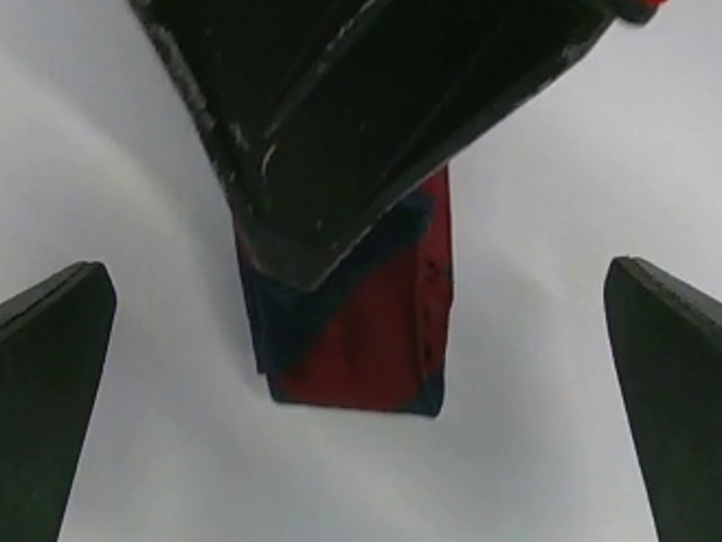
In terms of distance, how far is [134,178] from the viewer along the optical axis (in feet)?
0.62

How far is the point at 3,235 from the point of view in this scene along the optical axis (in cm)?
19.2

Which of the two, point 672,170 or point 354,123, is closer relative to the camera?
point 354,123

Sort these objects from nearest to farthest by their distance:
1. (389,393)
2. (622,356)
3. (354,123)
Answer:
(354,123), (622,356), (389,393)

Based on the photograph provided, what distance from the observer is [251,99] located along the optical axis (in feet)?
0.38

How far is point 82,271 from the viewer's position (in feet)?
0.47

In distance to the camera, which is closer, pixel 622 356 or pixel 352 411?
pixel 622 356

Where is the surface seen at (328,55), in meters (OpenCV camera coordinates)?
(-0.004, -0.027, 0.106)

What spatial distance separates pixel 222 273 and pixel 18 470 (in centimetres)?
8.0

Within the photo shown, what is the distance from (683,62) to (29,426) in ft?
0.48

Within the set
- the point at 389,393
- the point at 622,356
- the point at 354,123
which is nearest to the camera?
the point at 354,123

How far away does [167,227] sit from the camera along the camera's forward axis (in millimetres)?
190

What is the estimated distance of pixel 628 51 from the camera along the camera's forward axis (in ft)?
0.60

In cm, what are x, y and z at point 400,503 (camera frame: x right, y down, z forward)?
(0.9, 4.9, 19.0)

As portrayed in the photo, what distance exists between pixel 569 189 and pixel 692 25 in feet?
0.15

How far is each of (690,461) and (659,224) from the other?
7.8 centimetres

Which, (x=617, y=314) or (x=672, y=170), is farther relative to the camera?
(x=672, y=170)

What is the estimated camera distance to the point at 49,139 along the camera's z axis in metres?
0.19

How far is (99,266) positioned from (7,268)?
2.21 inches

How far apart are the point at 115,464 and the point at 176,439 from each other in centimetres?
1.5

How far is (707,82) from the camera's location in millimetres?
181

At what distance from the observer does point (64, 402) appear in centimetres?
13.2

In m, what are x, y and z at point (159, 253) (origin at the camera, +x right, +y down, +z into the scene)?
(-0.045, -0.004, 0.190)
